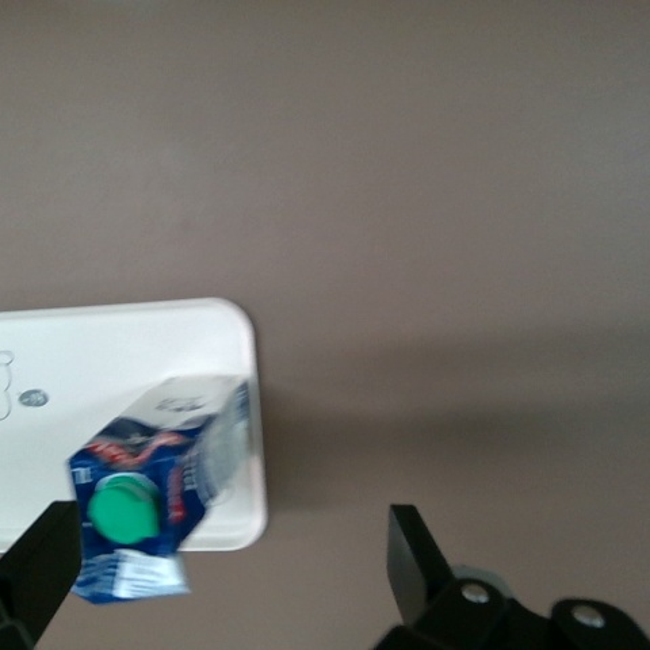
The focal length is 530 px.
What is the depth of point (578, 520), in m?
0.438
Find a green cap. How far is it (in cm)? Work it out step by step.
Location: (122, 508)
Edges: (88, 512), (157, 507)
Span in pixels = sqrt((157 - 88)**2 + (512 - 507)**2) = 69 px
Real span ~ 3.5 cm
Distance = focal length * real span / span in pixels = 530 * 3.5 / 69 = 26.9 cm
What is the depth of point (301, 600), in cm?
47.3
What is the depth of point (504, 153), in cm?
40.6
